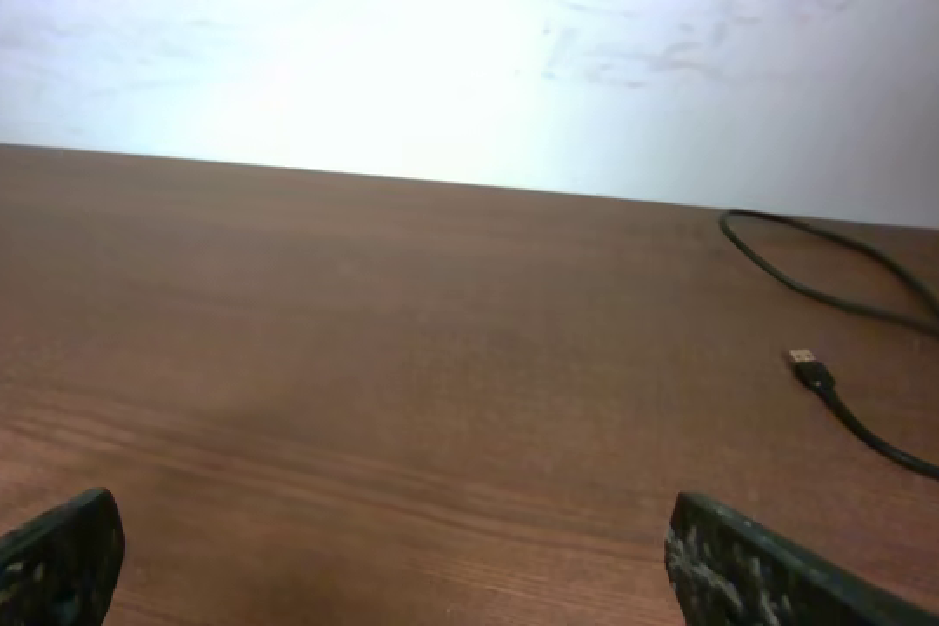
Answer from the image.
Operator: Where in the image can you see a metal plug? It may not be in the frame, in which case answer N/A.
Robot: (x=802, y=364)
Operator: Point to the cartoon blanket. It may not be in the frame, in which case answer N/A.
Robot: N/A
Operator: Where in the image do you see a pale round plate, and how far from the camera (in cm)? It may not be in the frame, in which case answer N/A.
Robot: N/A
